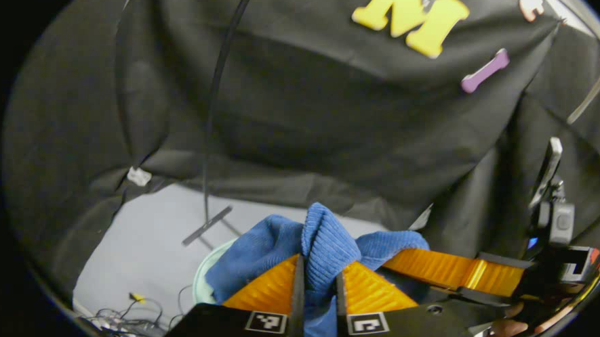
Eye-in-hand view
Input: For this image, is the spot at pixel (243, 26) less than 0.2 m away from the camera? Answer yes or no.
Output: no
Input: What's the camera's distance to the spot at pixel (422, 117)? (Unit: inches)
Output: It's roughly 28.8 in from the lens.
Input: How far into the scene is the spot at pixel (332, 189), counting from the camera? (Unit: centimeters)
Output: The camera is 114.0 cm from the spot at pixel (332, 189).
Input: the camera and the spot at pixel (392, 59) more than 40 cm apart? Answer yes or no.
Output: yes
